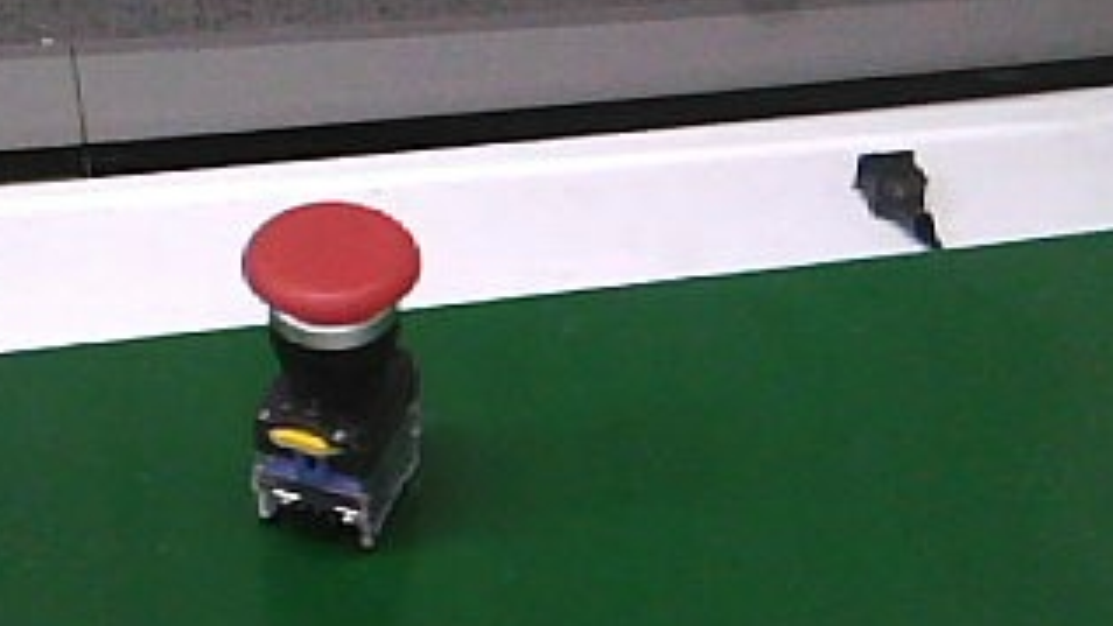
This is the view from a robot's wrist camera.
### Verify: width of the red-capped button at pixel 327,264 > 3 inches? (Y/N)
N

